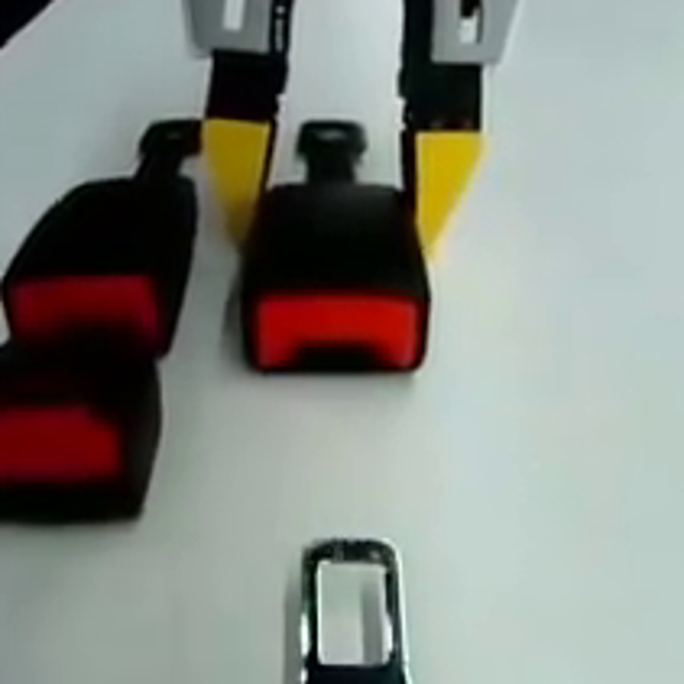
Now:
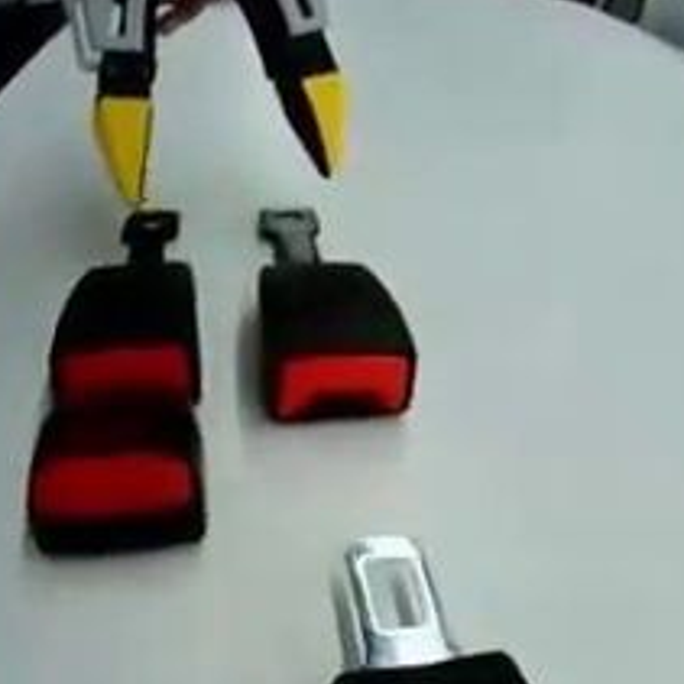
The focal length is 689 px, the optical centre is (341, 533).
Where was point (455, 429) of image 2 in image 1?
[474, 401]
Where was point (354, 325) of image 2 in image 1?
[364, 262]
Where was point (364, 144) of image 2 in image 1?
hidden
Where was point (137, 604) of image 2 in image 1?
[58, 586]
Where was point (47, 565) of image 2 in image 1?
out of view
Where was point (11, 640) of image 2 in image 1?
out of view
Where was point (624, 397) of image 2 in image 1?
out of view
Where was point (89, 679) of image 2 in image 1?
out of view
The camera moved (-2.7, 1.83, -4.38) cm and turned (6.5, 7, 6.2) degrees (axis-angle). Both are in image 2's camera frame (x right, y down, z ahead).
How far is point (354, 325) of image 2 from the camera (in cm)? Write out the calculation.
Same point in image 1: (364, 262)
Lens distortion: too large to triangulate
Depth ≈ 22.5 cm
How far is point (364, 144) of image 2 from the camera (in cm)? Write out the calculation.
Same point in image 1: hidden, so can't triangulate
Depth ≈ 40.2 cm
